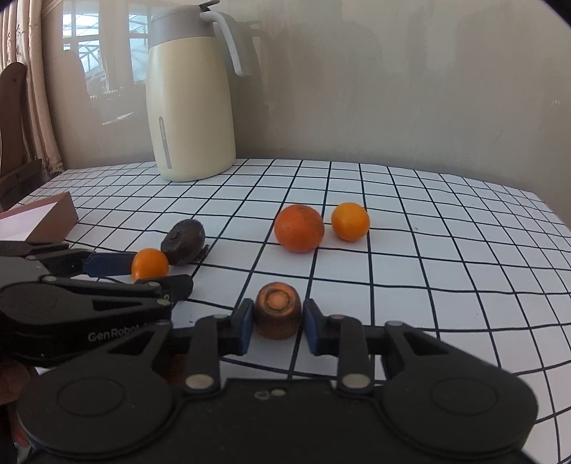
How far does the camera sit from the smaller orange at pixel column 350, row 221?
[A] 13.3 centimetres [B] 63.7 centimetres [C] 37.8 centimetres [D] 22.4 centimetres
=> [D] 22.4 centimetres
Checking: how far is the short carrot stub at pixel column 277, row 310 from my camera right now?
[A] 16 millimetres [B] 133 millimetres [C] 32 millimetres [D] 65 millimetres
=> [B] 133 millimetres
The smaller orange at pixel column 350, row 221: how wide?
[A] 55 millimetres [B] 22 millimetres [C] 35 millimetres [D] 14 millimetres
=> [C] 35 millimetres
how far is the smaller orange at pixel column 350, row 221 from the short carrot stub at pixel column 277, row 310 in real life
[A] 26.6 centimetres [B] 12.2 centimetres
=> [B] 12.2 centimetres
